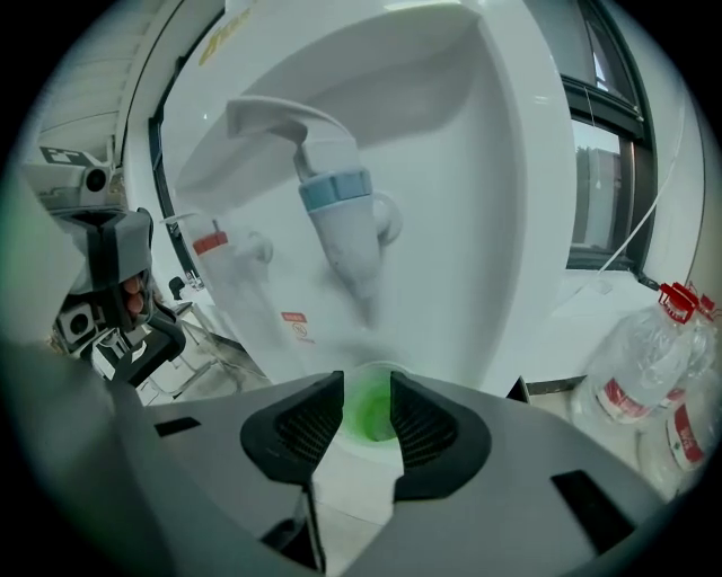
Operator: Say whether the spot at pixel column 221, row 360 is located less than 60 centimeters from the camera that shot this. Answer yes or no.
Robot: No.
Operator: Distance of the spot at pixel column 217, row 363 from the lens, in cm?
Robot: 98.6 centimeters.
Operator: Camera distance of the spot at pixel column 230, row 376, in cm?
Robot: 90.6 centimeters.
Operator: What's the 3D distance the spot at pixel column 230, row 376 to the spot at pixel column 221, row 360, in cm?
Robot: 19.2 centimeters.
